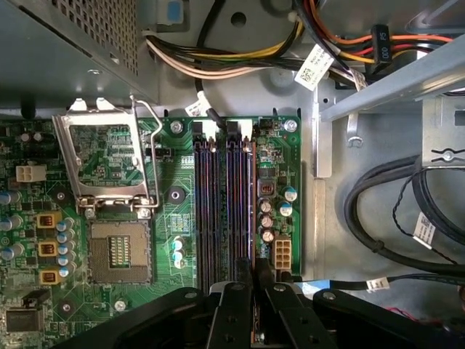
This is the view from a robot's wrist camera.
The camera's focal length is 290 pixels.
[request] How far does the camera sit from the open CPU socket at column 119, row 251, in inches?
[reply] 7.3 in
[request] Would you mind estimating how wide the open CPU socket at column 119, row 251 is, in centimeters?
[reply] 3.9 cm
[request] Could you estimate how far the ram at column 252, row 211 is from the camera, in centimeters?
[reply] 17.4 cm
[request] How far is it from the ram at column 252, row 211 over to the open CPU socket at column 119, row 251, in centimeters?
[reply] 9.1 cm
